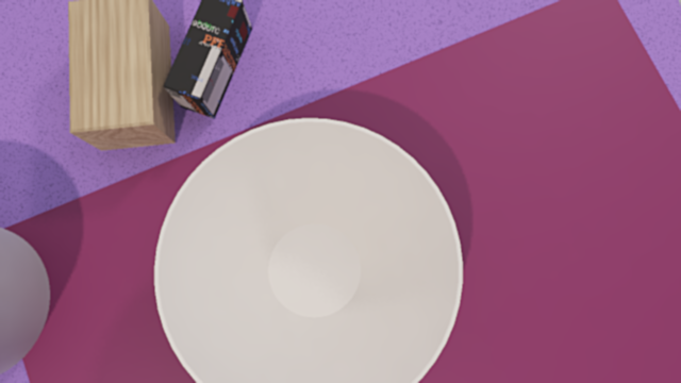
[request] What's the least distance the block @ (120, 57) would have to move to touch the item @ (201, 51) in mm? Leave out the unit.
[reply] 5
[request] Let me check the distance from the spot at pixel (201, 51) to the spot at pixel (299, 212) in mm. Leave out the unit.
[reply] 117
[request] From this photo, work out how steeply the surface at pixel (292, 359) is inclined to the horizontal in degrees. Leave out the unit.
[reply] 48
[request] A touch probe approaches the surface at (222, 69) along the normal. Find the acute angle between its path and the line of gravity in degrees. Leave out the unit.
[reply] 90
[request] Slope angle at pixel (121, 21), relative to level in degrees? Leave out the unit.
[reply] 0
